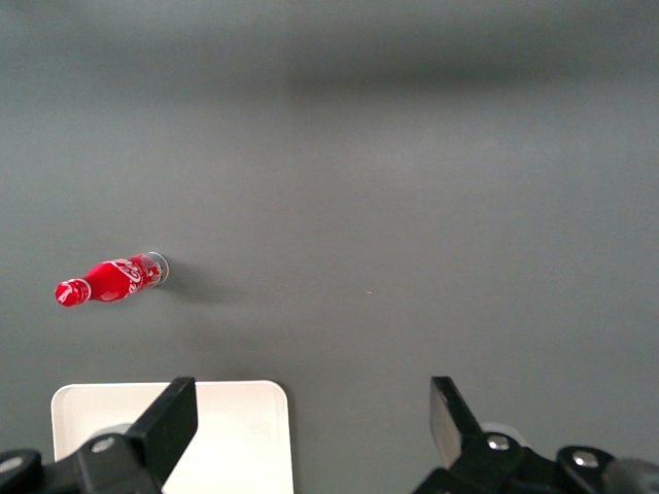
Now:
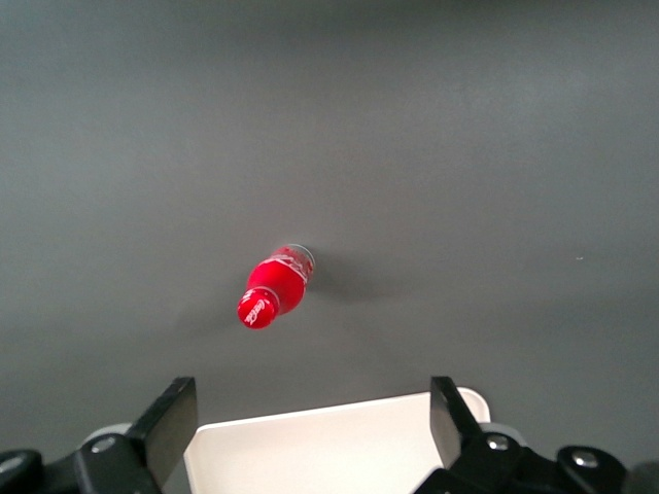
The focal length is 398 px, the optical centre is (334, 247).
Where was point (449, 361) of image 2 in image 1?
[263, 359]
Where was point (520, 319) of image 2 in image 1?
[320, 333]
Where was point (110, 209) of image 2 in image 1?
[18, 206]
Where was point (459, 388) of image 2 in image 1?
[269, 381]
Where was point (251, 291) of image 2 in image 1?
[71, 280]
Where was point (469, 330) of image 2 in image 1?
[280, 336]
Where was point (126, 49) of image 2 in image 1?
[44, 88]
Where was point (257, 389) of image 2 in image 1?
[115, 361]
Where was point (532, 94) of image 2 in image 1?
[342, 163]
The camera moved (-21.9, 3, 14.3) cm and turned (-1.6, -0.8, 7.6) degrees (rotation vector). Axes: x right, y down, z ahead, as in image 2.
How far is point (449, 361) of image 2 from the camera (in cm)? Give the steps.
Match in image 1: (263, 359)
Lens distortion: small
Without the rotation = (263, 359) rotated by (1.6, 0.8, -7.6) degrees = (284, 355)
Disparity in x = 284 - 449 = -165 px
Pixels from centre = 284 - 334 = -50 px
Depth = (focal length * move right - pixels from centre * move ahead) / disparity = (398 * (-21.9) - (-50) * 14.3) / (-165) = (-8716.2 - (-715)) / (-165) = -8001.2 / (-165) = 48.5 cm
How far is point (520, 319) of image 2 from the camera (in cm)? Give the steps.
Match in image 1: (320, 333)
Lens distortion: small
Without the rotation = (320, 333) rotated by (1.6, 0.8, -7.6) degrees = (336, 322)
Disparity in x = 336 - 520 = -184 px
Pixels from centre = 336 - 334 = 2 px
Depth = (focal length * move right - pixels from centre * move ahead) / disparity = (398 * (-21.9) - 2 * 14.3) / (-184) = (-8716.2 - 28.6) / (-184) = -8744.8 / (-184) = 47.5 cm
